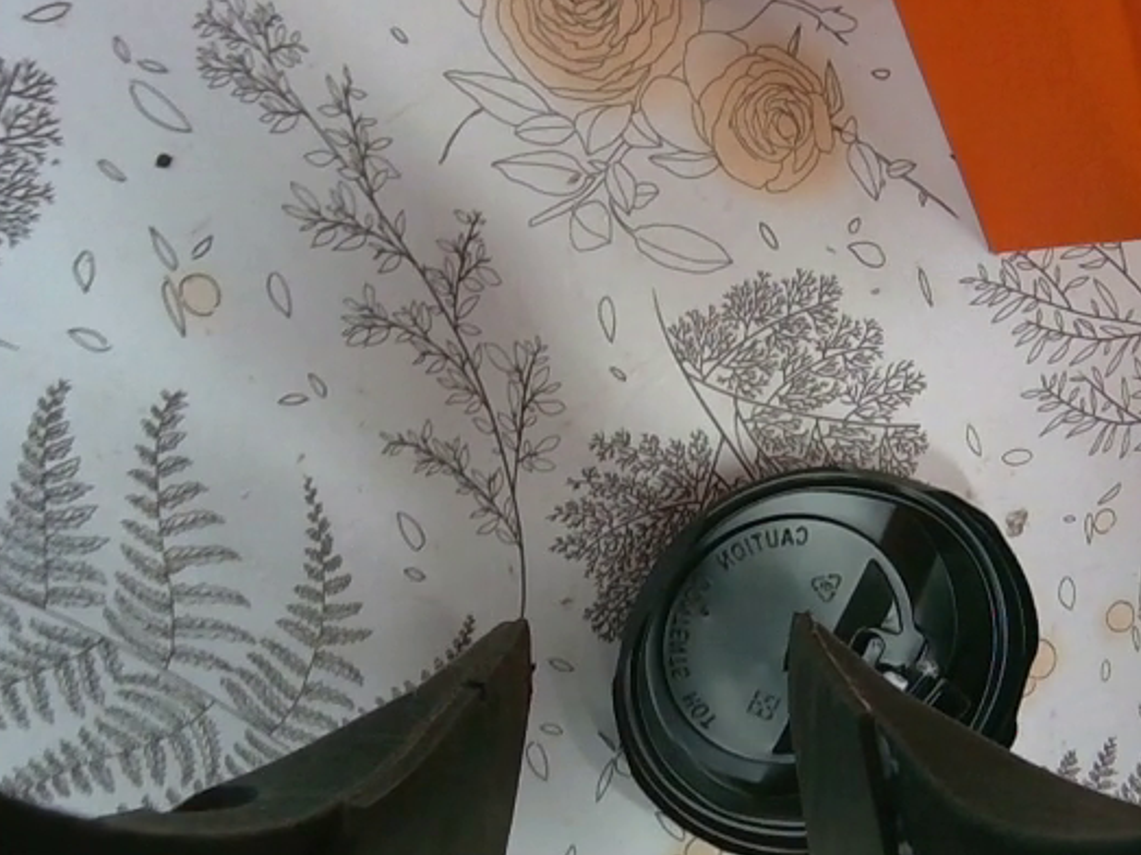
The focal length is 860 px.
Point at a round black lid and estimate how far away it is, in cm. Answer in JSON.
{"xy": [731, 653], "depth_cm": 19.5}
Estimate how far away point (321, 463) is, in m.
0.17
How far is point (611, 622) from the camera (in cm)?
19.0
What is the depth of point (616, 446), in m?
0.18
